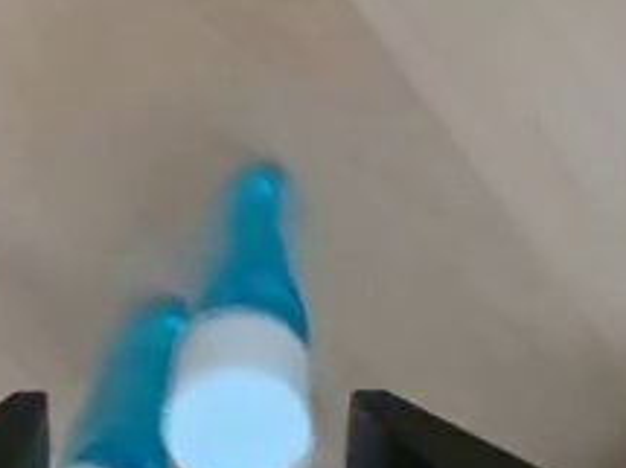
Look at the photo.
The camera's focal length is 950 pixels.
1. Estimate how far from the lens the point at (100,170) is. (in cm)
22.1 centimetres
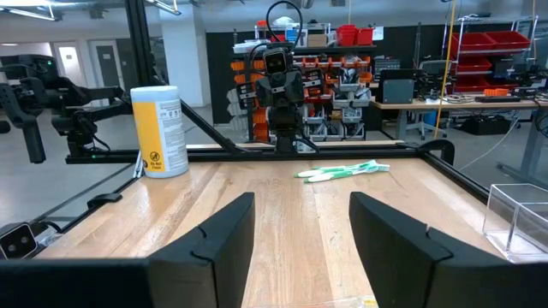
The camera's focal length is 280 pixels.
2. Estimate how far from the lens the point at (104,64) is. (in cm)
519.9 centimetres
